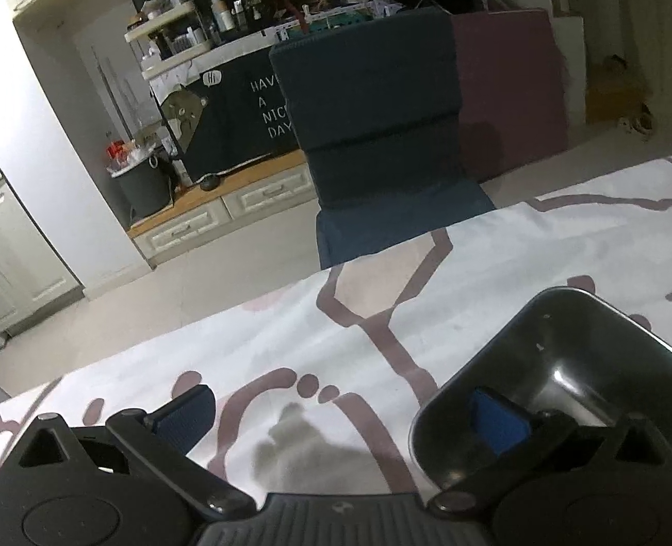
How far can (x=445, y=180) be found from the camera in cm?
91.3

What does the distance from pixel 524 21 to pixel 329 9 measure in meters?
0.857

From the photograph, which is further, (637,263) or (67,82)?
(67,82)

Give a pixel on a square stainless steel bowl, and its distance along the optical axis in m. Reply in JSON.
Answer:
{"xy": [600, 371], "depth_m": 0.148}

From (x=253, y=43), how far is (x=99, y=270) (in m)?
1.357

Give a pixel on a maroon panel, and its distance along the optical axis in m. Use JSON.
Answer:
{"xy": [508, 87], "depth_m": 1.434}

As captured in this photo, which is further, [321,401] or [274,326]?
[274,326]

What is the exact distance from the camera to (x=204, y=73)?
4.708 feet

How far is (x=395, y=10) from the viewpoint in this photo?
132.3 centimetres

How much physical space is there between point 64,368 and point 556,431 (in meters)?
1.997

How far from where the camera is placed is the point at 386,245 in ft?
2.595

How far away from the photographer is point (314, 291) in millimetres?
257

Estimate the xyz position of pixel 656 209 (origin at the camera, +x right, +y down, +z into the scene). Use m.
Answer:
(0.253, -0.056, 0.225)

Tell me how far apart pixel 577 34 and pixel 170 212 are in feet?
7.623

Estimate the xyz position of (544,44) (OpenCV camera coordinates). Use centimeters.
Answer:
(95.3, -108.3, 136.4)

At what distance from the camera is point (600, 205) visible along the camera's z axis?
244 millimetres

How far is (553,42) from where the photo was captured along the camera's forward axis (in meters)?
1.374

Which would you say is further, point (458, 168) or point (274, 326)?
point (458, 168)

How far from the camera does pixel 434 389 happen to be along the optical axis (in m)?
0.183

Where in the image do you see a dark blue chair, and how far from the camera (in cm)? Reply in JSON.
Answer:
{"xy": [384, 138], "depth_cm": 83.7}
